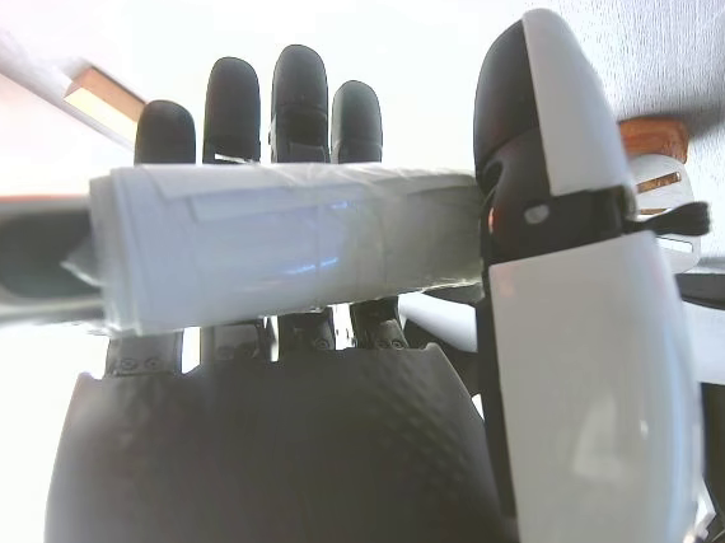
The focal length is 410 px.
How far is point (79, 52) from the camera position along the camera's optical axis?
0.23 metres

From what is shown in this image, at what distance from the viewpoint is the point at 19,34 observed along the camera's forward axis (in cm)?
22.6

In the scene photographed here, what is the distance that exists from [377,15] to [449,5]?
2.9 centimetres

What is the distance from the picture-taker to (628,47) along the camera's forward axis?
0.14 meters

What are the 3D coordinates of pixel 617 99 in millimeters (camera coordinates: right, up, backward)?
(106, 72, -165)

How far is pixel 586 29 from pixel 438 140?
91 mm

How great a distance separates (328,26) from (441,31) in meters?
0.05

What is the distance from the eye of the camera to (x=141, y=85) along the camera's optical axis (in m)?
0.25

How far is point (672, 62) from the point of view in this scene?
142 mm

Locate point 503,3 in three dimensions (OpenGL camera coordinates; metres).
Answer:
(0.050, 0.095, -0.144)

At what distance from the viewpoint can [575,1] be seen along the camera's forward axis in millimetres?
135

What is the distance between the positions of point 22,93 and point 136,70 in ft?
0.37

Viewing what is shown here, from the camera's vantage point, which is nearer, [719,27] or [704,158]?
[719,27]

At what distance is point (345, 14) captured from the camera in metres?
0.17

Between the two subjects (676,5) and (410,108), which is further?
(410,108)

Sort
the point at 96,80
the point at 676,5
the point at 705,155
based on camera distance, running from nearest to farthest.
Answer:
the point at 676,5 < the point at 705,155 < the point at 96,80

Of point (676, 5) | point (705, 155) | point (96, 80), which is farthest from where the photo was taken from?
point (96, 80)

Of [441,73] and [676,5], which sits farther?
[441,73]

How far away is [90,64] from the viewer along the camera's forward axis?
0.24m

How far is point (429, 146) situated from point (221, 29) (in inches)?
4.60

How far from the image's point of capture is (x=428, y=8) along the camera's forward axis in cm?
15.4

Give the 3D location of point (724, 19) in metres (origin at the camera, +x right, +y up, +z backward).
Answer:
(0.117, 0.082, -0.123)

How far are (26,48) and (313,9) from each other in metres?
0.19
